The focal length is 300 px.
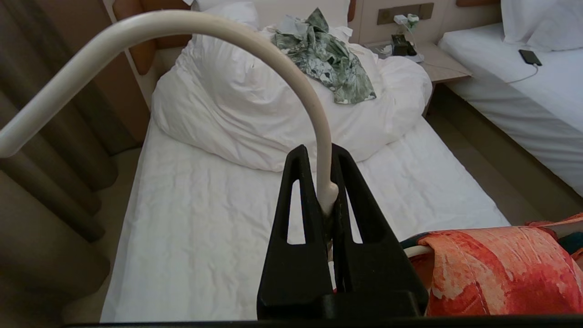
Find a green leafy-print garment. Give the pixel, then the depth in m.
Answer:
(328, 59), 0.958 m

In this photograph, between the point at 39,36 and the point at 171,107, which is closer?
the point at 171,107

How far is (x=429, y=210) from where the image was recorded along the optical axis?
92.0 centimetres

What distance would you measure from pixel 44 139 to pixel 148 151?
62.2 centimetres

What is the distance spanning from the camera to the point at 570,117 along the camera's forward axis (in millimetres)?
1222

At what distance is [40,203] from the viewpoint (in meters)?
1.207

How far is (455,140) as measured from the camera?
2040 mm

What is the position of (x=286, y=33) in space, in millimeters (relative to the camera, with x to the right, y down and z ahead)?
(-14, -438, 958)

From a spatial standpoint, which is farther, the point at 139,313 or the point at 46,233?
the point at 46,233

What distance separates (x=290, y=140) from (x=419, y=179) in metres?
0.465

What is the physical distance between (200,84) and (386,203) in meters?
0.785

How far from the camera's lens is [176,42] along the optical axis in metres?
1.574

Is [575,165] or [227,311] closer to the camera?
[227,311]

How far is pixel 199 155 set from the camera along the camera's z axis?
116.7 centimetres

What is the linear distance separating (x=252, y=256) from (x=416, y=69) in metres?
1.053

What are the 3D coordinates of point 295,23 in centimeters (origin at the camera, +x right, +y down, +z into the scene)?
(1.6, -48.7, 98.8)

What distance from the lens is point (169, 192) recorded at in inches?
40.83

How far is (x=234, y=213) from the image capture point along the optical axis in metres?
0.963

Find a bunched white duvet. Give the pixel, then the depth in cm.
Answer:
[255,114], 99.9 cm
